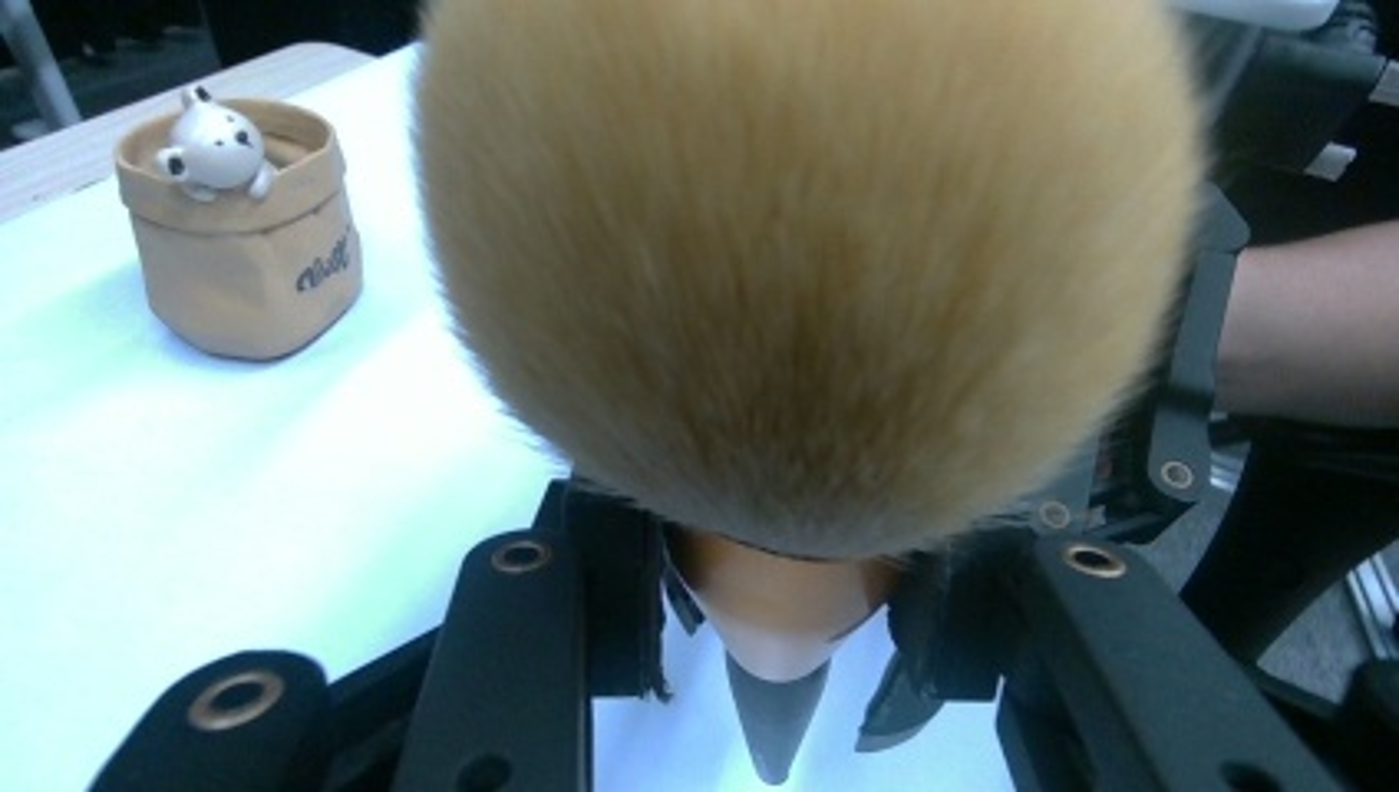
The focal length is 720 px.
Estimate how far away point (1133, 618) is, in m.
0.065
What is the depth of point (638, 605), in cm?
8.3
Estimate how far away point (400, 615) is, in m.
0.232
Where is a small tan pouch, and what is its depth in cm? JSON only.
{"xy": [249, 232], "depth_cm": 26.2}
